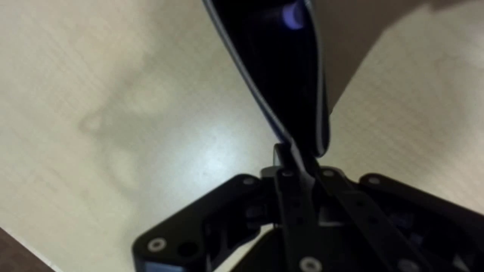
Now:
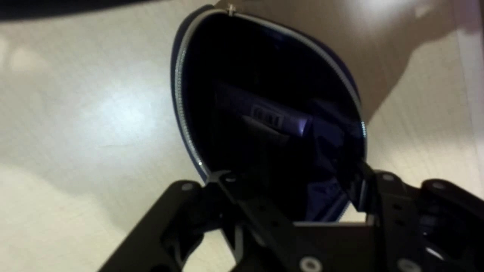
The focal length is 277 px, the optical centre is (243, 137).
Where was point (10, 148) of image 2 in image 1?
[116, 142]
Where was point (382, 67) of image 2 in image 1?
out of view
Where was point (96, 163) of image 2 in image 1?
[178, 136]
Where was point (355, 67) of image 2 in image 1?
out of view
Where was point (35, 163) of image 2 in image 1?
[135, 150]
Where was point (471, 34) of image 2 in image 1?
out of view
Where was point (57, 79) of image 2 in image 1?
[137, 67]
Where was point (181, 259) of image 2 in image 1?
on the gripper
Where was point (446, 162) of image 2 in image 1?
out of view
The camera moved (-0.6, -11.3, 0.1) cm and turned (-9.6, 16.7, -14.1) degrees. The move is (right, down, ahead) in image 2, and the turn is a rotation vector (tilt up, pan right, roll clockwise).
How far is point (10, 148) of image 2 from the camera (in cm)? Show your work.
Same point in image 1: (116, 142)
Lens distortion: small
Without the rotation = (116, 142) rotated by (9.6, -16.7, 14.1) degrees = (5, 41)
Parallax in y = 41 − 148 = -107 px
Pixels from centre = 41 − 137 = -96 px
Depth = (focal length × move down − pixels from centre × move ahead) ÷ parallax = (277 × (-11.3) − (-96) × 0.1) ÷ (-107) = (-3130.1 − (-9.6)) ÷ (-107) = -3120.5 ÷ (-107) = 29.2 cm
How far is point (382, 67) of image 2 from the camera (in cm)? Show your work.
Same point in image 1: out of view, so can't triangulate
Depth by eye ≈ 23.7 cm
